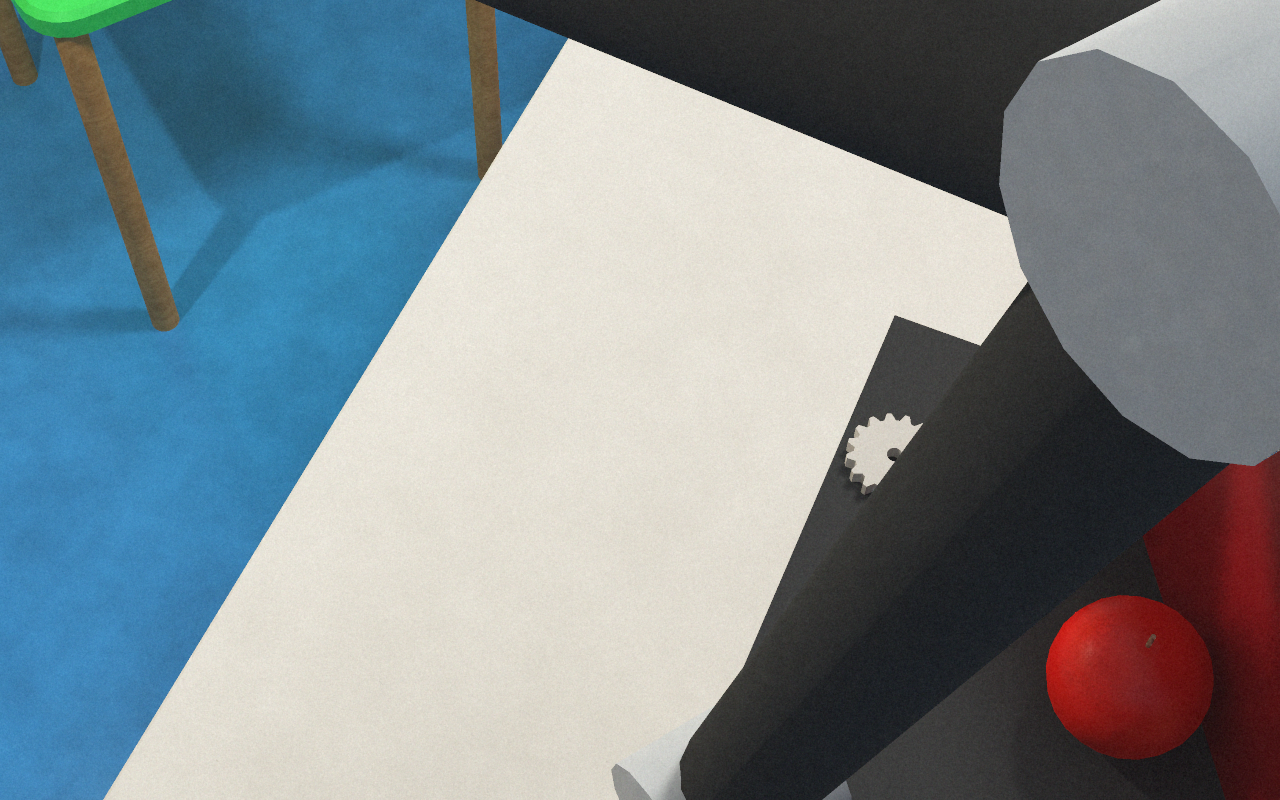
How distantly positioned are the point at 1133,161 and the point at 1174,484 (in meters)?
0.104

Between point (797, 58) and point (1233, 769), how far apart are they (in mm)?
652

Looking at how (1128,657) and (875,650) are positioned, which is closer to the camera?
(875,650)

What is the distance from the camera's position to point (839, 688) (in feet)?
1.790

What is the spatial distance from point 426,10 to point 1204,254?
195.9 centimetres

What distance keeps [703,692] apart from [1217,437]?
0.666 m

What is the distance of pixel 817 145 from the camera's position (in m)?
1.133

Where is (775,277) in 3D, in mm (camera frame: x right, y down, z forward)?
(78, -70, 1081)

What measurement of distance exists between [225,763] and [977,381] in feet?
2.024

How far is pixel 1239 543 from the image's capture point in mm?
872

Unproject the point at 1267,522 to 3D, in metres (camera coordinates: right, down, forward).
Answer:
(0.280, 0.055, 0.839)

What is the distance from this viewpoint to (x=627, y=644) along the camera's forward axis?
95.7 cm

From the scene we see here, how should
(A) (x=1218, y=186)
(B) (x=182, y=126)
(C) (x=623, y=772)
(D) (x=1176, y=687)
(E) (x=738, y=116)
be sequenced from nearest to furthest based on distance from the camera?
1. (A) (x=1218, y=186)
2. (C) (x=623, y=772)
3. (D) (x=1176, y=687)
4. (E) (x=738, y=116)
5. (B) (x=182, y=126)

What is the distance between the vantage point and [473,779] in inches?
36.09

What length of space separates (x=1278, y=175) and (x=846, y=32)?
0.352 ft

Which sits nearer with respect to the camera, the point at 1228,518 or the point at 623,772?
the point at 623,772

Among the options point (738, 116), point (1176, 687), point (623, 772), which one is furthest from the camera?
point (738, 116)

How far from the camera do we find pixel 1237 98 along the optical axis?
0.866ft

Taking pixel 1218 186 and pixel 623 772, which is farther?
pixel 623 772

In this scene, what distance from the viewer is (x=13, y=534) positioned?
1.793 m

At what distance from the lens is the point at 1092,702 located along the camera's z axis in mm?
885

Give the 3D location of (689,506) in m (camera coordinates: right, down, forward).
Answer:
(0.026, 0.057, 1.000)

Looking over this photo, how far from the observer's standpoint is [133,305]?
1935 mm
